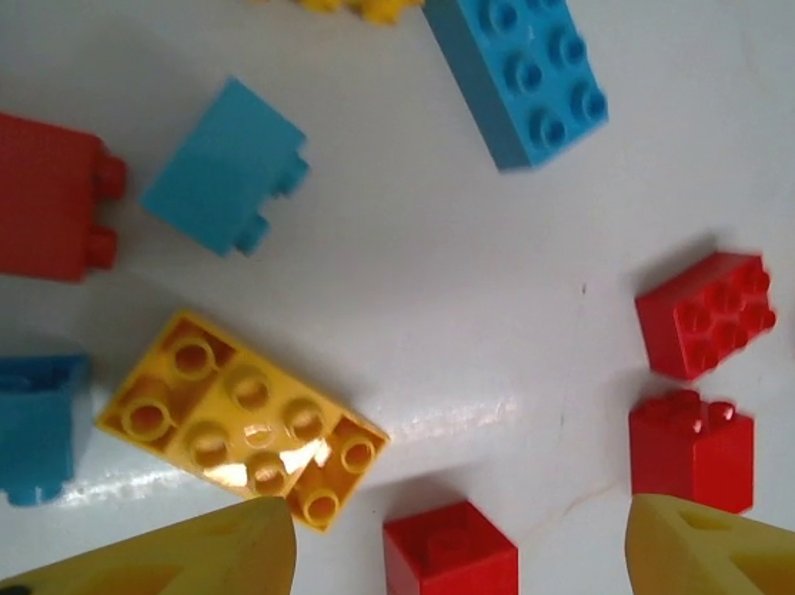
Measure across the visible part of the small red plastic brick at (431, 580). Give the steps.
Actual size: about 4.2 cm
Edges: (386, 580), (517, 580)
Size in the image = 517 - 386 = 131 px
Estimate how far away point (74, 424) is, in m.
0.112
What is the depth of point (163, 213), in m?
0.109
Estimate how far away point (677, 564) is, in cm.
7.4
